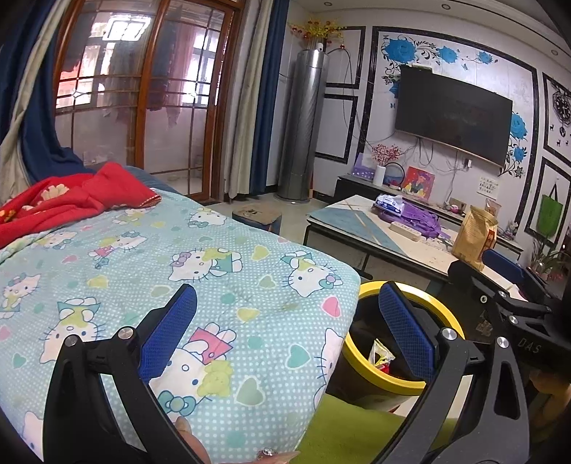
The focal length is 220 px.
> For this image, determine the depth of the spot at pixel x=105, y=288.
9.3 inches
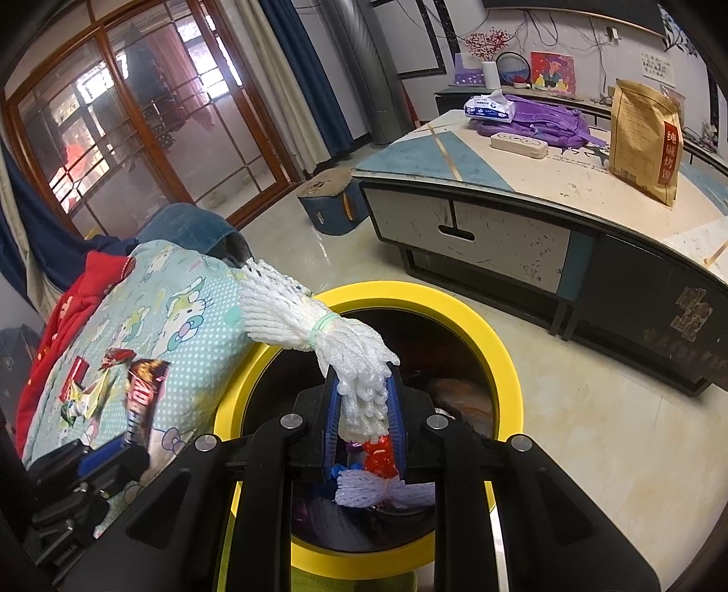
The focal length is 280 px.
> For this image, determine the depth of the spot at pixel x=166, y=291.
12.6 inches
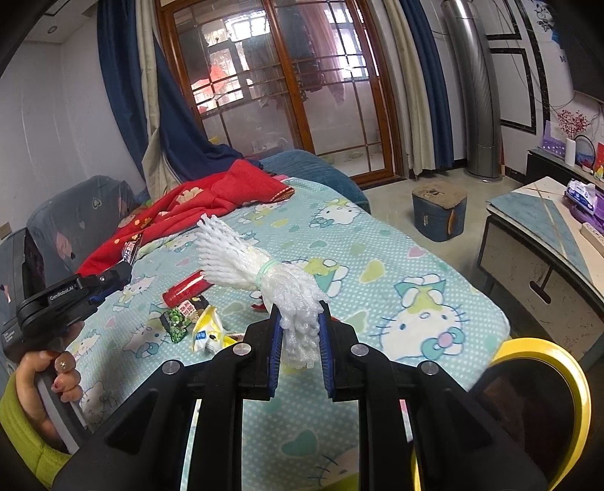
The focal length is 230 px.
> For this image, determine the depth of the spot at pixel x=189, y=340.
10.1 inches
